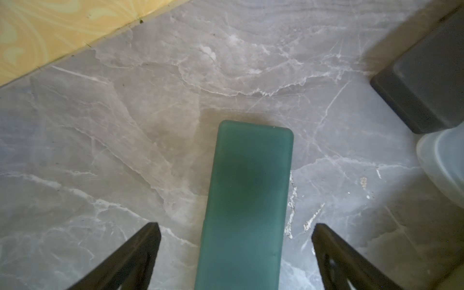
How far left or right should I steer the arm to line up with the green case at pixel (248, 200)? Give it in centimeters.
1.4 to the right
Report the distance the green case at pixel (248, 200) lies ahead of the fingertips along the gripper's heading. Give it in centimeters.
4.1
